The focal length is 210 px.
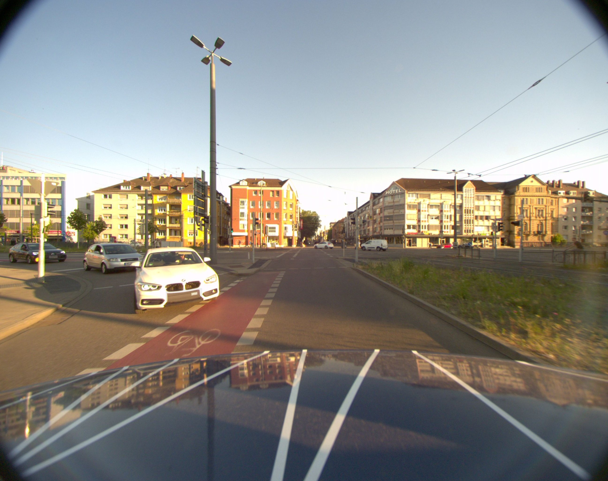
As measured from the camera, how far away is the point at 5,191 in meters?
57.3

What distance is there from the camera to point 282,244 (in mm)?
60761

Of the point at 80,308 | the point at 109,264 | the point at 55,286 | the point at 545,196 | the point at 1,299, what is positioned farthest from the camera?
the point at 545,196

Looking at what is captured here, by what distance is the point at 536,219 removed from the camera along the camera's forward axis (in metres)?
63.9

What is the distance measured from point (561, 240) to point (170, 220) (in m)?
115

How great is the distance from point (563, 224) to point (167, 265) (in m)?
104

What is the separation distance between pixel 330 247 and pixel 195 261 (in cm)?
3670

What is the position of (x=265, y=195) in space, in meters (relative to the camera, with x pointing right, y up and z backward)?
(-11.27, 13.53, -60.43)

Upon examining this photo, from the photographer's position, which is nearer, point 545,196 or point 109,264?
point 109,264

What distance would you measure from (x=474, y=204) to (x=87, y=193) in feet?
377

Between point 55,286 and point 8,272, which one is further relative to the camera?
point 8,272

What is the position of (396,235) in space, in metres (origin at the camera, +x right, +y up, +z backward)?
(27.13, 2.03, -63.31)

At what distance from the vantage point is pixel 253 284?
8433mm

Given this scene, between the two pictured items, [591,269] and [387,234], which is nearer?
[591,269]

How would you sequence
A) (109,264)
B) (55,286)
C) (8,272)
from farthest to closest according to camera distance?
1. (8,272)
2. (109,264)
3. (55,286)

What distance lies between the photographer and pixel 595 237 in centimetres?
6689

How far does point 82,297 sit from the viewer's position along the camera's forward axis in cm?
695

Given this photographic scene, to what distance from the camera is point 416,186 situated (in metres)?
63.7

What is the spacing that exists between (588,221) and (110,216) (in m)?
143

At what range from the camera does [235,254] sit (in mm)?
25233

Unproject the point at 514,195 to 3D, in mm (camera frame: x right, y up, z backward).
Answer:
(62809, 14203, -63904)

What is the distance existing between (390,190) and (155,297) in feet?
227

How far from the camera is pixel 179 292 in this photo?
4.64 meters
